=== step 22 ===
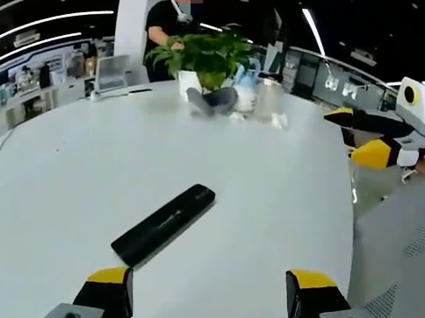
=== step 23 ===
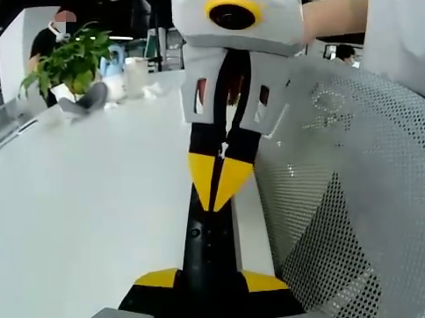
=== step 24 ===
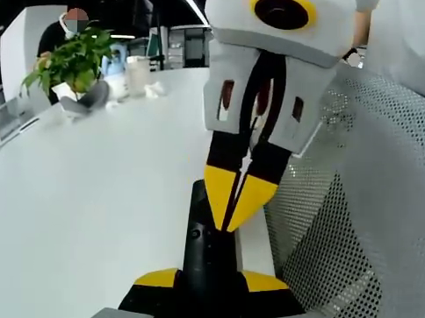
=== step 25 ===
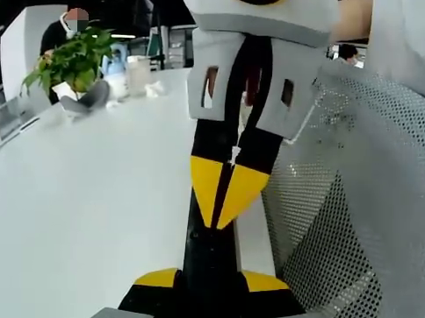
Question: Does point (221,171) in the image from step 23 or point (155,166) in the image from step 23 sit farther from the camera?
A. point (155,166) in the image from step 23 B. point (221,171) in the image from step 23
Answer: A

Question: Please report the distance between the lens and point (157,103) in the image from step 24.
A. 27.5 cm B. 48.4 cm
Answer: B

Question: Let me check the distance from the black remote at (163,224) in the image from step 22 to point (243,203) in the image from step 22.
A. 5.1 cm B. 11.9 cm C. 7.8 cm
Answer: B

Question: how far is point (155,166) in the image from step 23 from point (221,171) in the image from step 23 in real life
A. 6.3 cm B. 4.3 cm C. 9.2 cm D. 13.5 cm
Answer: D

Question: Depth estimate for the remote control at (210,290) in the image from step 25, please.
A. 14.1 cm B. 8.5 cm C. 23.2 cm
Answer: B

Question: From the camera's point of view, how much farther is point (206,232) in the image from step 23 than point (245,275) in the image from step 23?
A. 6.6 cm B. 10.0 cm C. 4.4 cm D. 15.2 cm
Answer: C

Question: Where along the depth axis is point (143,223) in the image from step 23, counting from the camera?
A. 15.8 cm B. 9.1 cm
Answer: A

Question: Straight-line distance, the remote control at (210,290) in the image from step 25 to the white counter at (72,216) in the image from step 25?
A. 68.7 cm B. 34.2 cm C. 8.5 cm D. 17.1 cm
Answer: D

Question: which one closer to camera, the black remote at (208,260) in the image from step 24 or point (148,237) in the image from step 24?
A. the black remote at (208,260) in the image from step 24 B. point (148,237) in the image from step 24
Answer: A

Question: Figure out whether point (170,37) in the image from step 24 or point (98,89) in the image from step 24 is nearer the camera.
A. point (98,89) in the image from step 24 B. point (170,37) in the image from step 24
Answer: A

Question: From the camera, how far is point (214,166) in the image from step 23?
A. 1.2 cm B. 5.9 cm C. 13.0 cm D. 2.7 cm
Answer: C

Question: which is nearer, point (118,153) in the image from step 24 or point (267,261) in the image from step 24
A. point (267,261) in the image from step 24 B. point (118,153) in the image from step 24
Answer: A

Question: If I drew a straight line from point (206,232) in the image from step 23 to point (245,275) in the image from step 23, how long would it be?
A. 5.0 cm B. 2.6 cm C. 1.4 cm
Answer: A

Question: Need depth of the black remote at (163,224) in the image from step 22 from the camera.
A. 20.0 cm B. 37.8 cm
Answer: A

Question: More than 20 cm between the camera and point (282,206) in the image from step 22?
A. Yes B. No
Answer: A

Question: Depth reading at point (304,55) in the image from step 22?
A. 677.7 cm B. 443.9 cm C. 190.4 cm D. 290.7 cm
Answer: B

